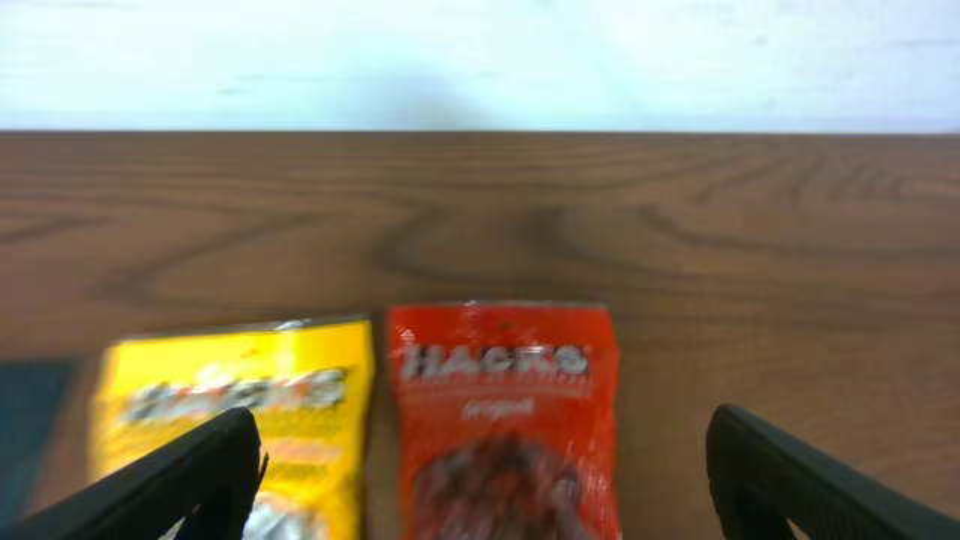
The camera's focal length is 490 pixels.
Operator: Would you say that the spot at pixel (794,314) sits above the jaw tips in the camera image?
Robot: yes
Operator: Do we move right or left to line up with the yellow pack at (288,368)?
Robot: left
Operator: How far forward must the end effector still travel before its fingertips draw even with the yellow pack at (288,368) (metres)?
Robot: 0.107 meters
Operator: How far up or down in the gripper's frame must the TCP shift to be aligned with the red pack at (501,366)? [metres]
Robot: 0.066 meters down
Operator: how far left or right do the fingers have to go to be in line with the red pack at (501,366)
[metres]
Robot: 0.012 meters right
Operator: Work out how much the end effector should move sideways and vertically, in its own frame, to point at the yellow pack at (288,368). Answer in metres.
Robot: 0.084 meters left / 0.060 meters down
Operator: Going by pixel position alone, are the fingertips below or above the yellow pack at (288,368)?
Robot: below
